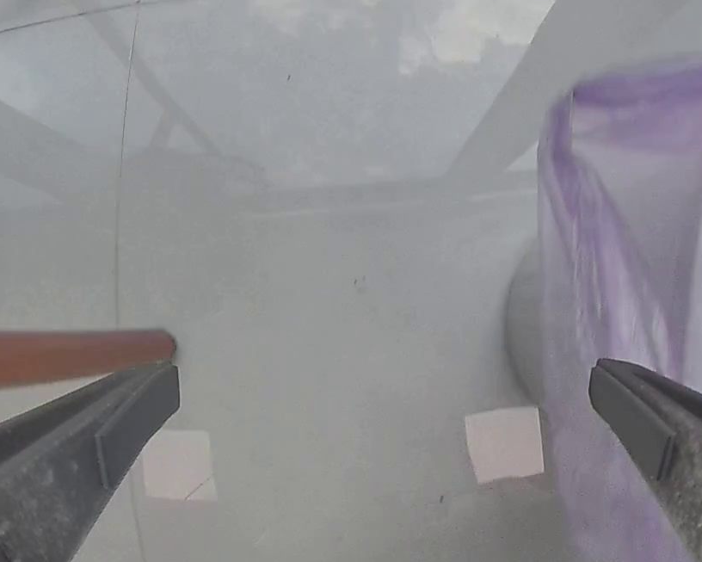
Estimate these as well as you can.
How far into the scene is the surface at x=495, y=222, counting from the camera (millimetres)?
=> about 334 millimetres
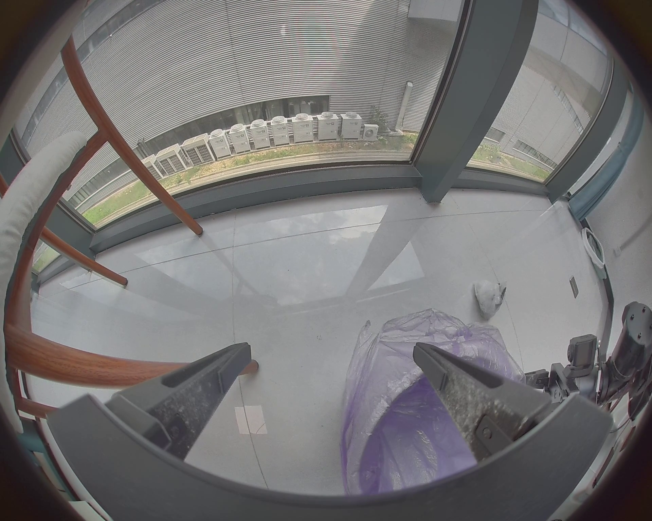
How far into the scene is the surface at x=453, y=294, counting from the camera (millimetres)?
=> about 419 millimetres
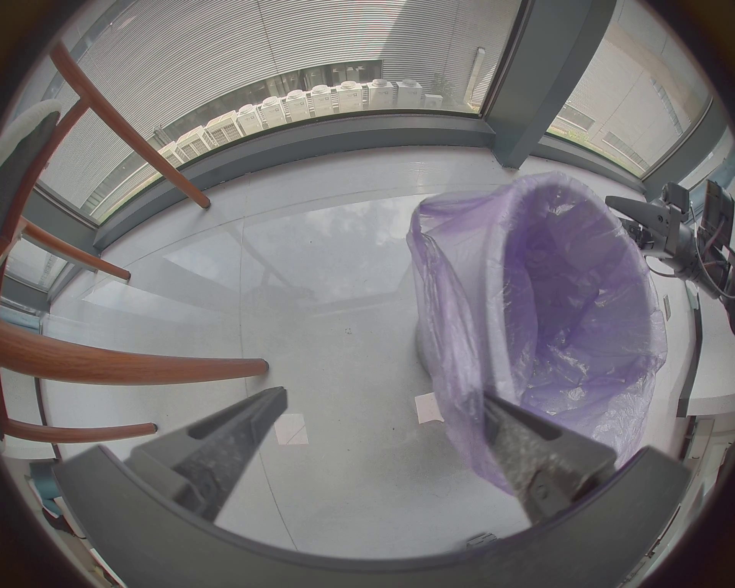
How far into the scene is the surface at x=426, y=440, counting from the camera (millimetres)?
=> about 276 millimetres
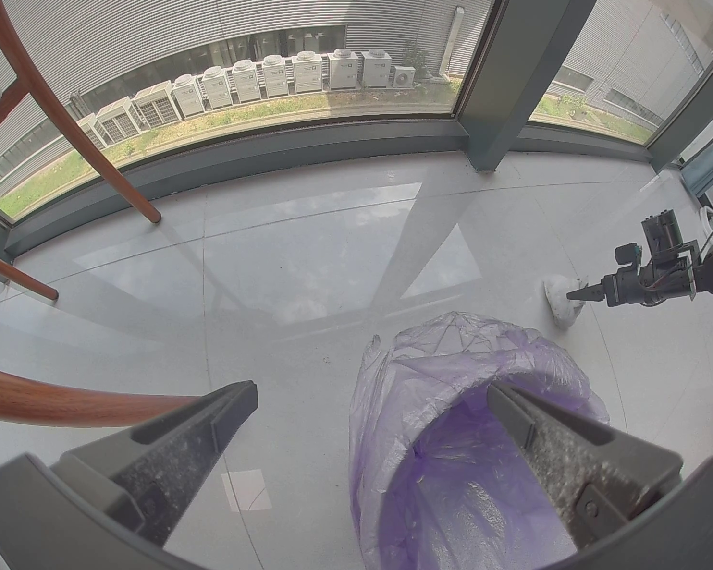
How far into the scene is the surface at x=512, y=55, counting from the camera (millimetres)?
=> about 310 millimetres
